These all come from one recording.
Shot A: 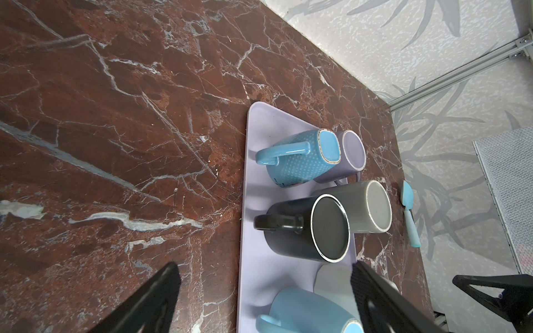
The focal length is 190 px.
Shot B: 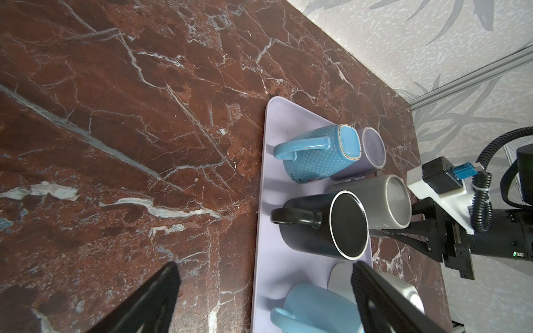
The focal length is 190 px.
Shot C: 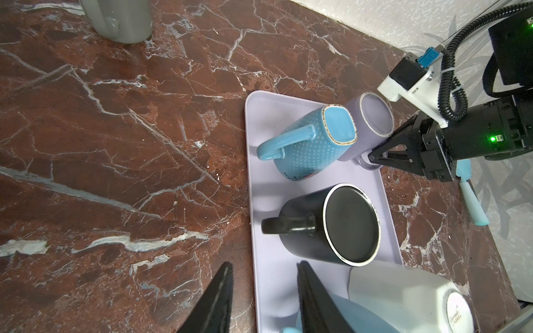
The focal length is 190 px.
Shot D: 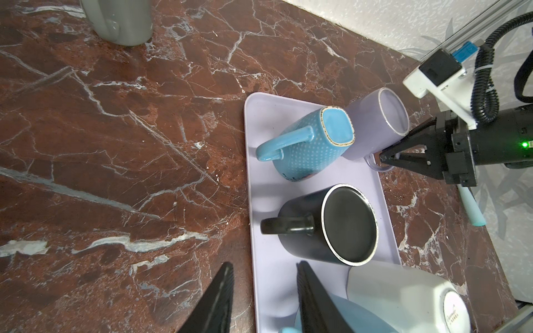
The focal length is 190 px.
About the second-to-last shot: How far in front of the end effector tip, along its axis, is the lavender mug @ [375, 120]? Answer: 224 mm.
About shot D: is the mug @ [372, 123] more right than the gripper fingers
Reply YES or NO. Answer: YES.
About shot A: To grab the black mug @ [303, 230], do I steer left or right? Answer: Right.
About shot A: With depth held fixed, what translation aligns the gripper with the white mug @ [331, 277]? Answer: Right by 114 mm; down by 208 mm.
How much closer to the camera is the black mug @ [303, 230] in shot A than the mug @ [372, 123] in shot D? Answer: 50 mm.
